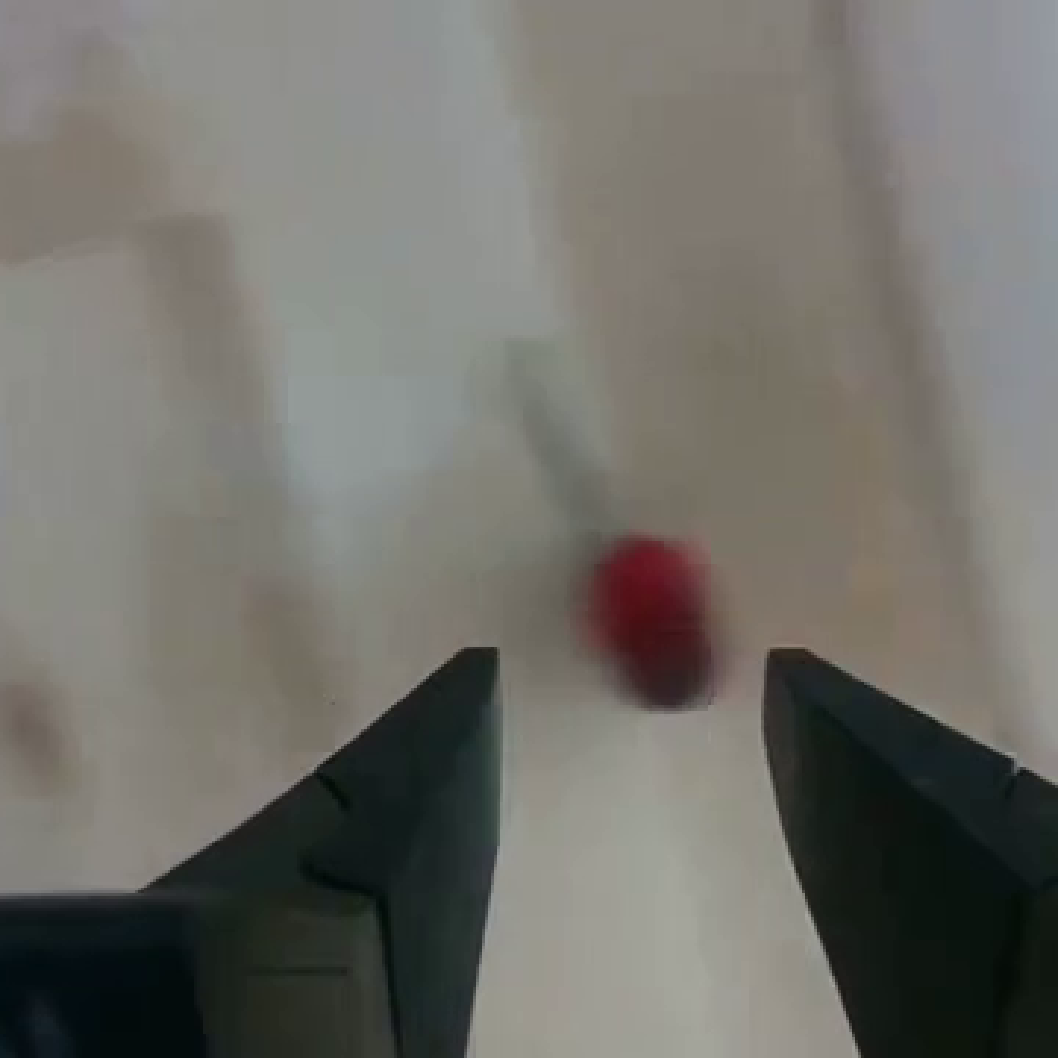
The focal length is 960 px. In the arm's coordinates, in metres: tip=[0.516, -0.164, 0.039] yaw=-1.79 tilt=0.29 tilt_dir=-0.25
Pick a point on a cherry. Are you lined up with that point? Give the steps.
Cherry: pixel (653, 615)
Where the gripper would land: (639, 636)
Offset right in the picture ≈ 0.002 m
Offset up in the picture ≈ 0.004 m
Picture right, in the arm's axes = (cos(yaw), sin(yaw)) = (cos(-1.79), sin(-1.79)) = (-0.217, -0.976)
Picture up, in the arm's axes = (-sin(yaw), cos(yaw)) = (0.976, -0.217)
Move = offset right * picture right + offset up * picture up = 0.002 * (-0.217, -0.976) + 0.004 * (0.976, -0.217) = (0.003, -0.003) m
New position = tip + move = (0.516, -0.164) + (0.003, -0.003) = (0.519, -0.167) m
Distance to move = sqrt(0.003^2 + (-0.003)^2) = 0.004 m
Lined up (within 0.02 m)? 0.004 < 0.02, so yes
